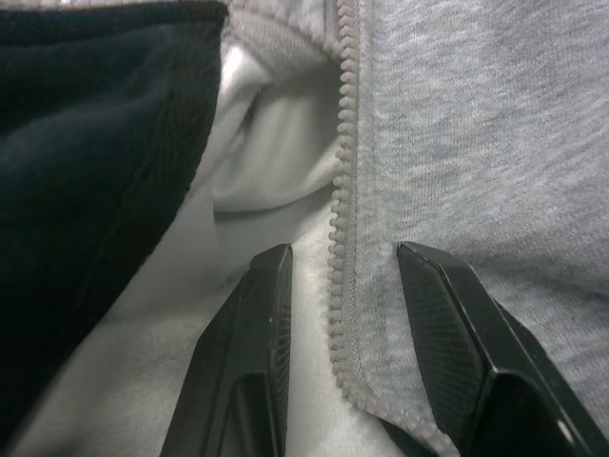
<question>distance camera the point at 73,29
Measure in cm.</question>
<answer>6.6 centimeters</answer>
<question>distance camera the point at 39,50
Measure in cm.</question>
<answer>6.4 centimeters</answer>
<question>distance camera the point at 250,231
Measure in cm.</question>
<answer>10.5 centimeters</answer>
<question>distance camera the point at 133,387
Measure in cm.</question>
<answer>8.1 centimeters</answer>
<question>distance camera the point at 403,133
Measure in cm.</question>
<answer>10.5 centimeters</answer>
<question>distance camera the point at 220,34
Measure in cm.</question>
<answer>8.3 centimeters</answer>
